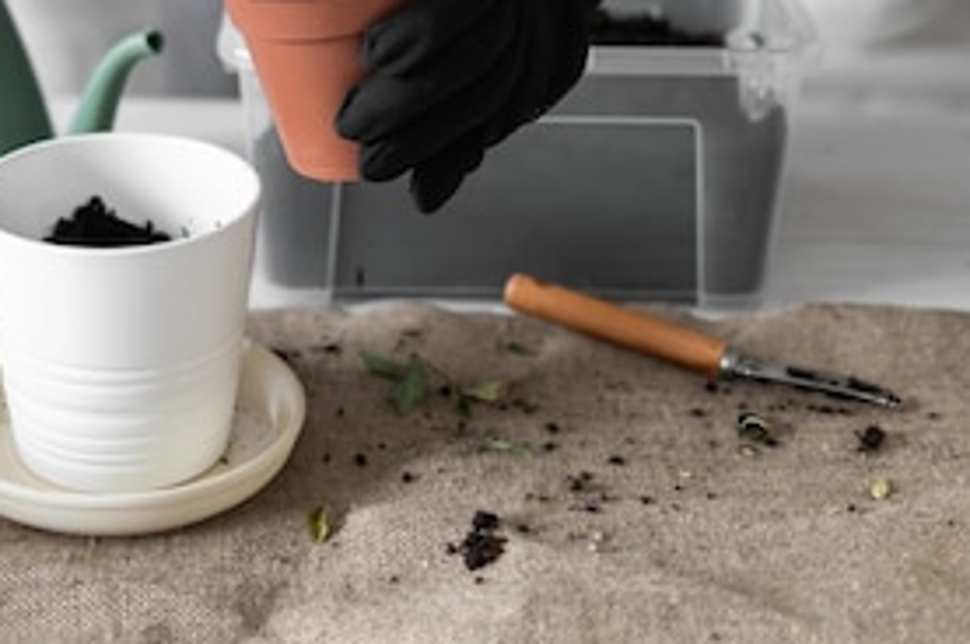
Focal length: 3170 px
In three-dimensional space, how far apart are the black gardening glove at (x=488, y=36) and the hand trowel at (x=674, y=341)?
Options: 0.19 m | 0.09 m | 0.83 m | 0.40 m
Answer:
0.19 m
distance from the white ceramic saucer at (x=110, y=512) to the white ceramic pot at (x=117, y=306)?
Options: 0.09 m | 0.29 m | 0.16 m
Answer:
0.09 m
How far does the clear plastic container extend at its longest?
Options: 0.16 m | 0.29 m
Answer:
0.29 m
